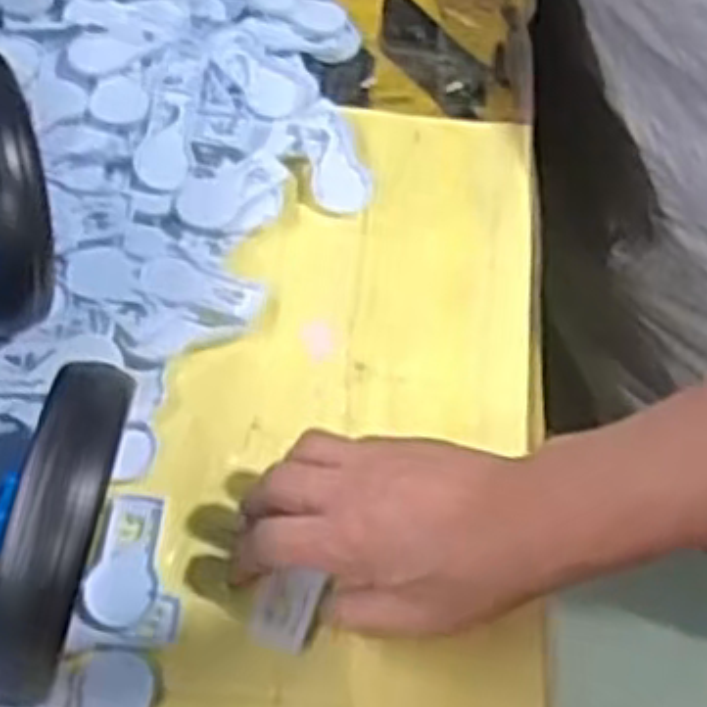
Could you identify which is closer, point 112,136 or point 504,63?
point 112,136

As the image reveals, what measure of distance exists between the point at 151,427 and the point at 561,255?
0.593 m

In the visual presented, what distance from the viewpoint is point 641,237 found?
0.943 m

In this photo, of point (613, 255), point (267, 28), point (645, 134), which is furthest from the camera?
point (613, 255)

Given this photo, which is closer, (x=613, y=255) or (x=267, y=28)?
(x=267, y=28)

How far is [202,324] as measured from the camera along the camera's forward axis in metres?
0.656

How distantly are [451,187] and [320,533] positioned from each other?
257mm

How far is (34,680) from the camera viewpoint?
19.51 inches

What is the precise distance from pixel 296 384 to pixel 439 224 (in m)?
0.130

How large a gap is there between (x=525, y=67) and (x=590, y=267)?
1.062 ft

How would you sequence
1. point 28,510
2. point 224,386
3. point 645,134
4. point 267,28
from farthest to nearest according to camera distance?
point 645,134, point 267,28, point 224,386, point 28,510

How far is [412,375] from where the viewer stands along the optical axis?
66.1 cm

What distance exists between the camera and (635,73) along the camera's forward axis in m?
0.868

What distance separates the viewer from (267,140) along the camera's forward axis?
722 mm

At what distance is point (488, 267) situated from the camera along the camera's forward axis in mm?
699

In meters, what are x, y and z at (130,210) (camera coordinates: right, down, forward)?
(-0.122, -0.078, 0.687)

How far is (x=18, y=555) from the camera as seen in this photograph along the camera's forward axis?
0.488 m

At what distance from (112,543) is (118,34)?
1.017ft

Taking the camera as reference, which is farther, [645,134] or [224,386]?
[645,134]

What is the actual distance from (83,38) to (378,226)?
20.7 cm

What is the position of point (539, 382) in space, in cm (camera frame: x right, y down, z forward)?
(9.4, 1.4, 65.3)

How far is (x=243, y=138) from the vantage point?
28.36 inches

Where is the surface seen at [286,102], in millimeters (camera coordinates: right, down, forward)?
(-39, -147, 736)
